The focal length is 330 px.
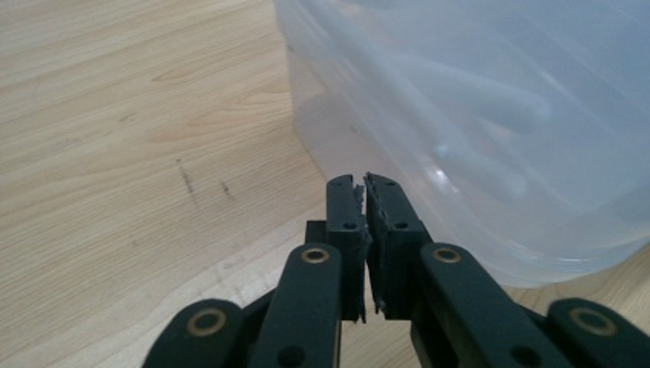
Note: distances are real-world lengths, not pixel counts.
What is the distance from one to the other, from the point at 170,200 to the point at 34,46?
0.193 metres

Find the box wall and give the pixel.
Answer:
[474,115]

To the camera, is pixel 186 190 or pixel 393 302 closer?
pixel 393 302

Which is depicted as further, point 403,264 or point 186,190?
point 186,190

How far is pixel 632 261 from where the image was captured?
0.722ft

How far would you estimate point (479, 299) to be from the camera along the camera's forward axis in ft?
0.186

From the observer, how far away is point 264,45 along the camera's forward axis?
0.952ft

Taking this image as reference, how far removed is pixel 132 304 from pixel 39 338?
4.7 cm

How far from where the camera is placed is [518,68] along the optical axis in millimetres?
282

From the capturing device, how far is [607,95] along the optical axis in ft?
0.883

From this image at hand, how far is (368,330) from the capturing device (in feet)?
0.623

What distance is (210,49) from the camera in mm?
284

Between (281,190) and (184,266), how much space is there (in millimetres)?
76

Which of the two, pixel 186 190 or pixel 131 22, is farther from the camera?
pixel 131 22

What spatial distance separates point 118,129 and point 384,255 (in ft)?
0.781

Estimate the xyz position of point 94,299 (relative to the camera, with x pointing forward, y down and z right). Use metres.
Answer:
(0.188, 0.066, -0.131)

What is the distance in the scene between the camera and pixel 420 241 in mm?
77

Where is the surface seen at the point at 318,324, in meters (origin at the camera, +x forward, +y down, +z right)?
(0.053, 0.022, -0.001)
